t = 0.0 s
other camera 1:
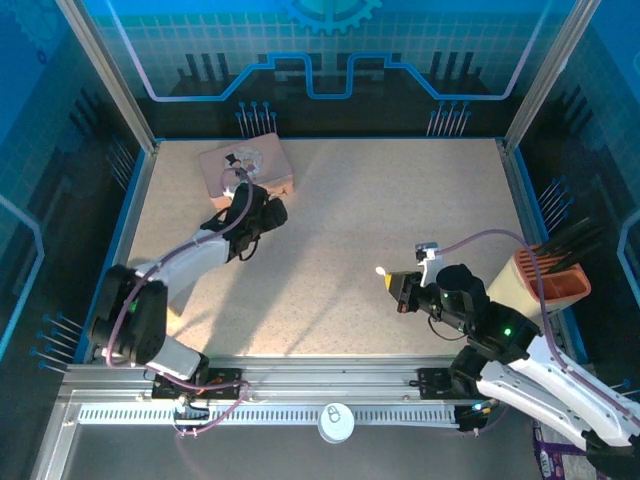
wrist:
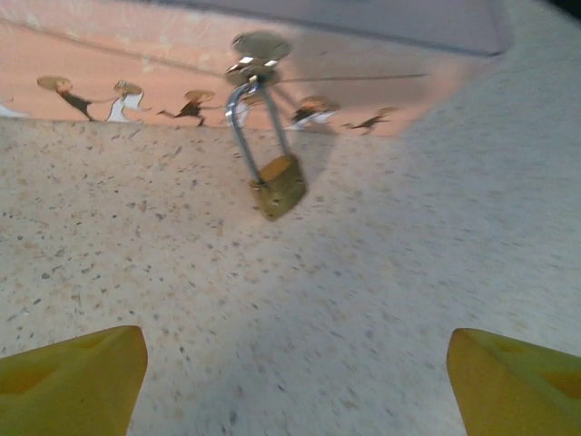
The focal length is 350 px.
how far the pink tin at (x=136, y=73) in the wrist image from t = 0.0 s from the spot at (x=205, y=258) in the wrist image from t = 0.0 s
approximately 92 mm
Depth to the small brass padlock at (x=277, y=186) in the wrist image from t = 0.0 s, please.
approximately 182 mm
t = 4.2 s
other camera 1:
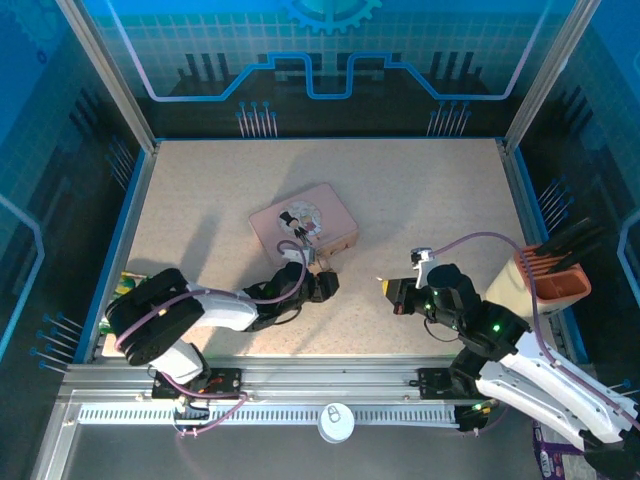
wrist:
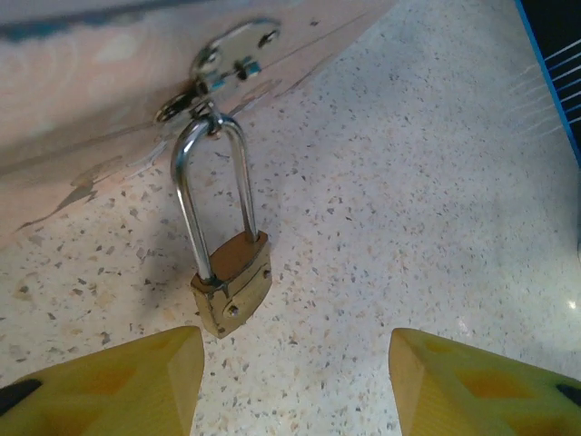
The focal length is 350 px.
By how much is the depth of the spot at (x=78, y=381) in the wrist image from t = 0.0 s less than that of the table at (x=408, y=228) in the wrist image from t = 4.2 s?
141 mm
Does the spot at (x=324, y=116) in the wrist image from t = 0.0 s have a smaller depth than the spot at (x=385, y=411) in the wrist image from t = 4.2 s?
nope
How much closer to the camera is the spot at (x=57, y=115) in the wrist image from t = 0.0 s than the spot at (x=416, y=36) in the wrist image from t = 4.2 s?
118 mm
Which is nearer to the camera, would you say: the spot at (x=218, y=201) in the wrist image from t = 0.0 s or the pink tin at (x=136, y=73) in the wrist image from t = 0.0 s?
the pink tin at (x=136, y=73) in the wrist image from t = 0.0 s
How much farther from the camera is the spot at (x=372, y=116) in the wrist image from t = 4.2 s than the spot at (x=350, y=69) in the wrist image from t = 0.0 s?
62 mm
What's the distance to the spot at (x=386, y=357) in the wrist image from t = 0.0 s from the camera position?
approximately 202 mm
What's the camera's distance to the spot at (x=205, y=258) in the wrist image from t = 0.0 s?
approximately 184 mm
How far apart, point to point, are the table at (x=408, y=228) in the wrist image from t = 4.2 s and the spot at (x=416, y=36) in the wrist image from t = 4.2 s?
approximately 179 mm
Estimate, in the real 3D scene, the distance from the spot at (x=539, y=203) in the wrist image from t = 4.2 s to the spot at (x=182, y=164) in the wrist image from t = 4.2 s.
approximately 384 mm
